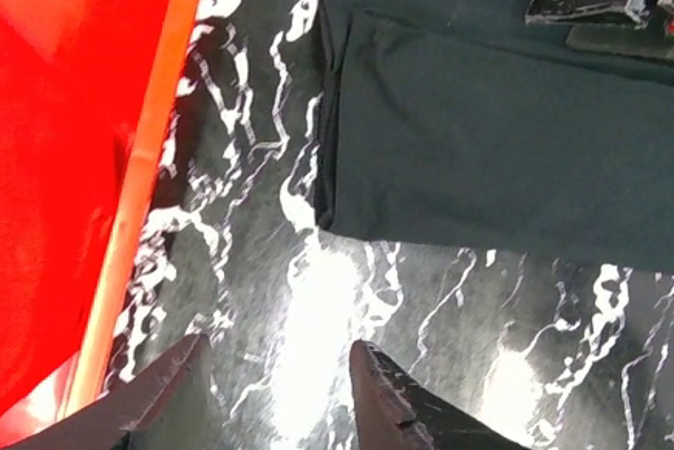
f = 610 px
Is the pixel column number of the black t-shirt seen at [534, 177] lower than that of the image's centre column?
no
Would shoving the black t-shirt seen at [534, 177] rightward bring it closer to the middle of the picture?
no
